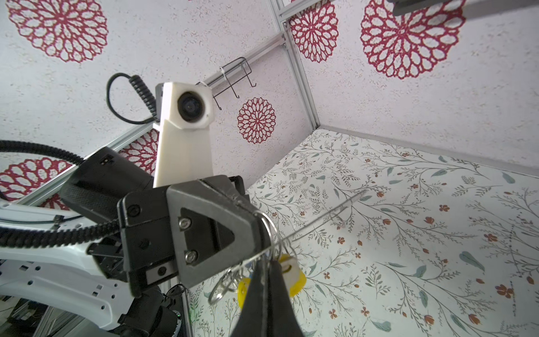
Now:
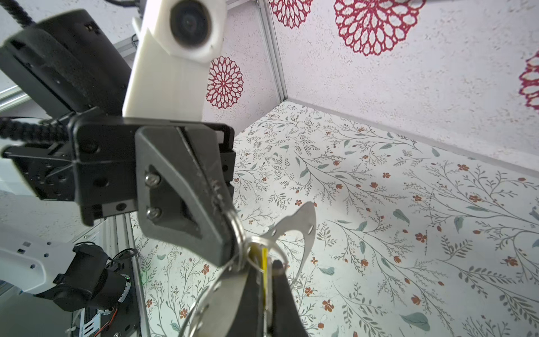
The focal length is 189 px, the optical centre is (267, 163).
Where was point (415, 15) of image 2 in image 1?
[455, 34]
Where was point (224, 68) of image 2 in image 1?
[257, 107]
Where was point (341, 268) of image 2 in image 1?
[399, 324]
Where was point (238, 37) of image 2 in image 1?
[269, 78]
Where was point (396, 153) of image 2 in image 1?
[454, 181]
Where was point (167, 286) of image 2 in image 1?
[213, 326]
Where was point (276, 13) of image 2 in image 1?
[303, 51]
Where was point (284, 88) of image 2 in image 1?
[316, 116]
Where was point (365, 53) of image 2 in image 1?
[401, 76]
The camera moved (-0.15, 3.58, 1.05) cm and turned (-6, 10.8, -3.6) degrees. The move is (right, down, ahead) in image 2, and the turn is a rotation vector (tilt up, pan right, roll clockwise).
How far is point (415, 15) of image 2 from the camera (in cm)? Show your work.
Match in image 1: (455, 34)
Lens distortion: small, but non-square pixels can throw off triangulation
Depth ≈ 39.2 cm
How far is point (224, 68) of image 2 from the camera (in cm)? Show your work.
Match in image 1: (257, 107)
Lens distortion: small, but non-square pixels can throw off triangulation
Depth ≈ 67.9 cm
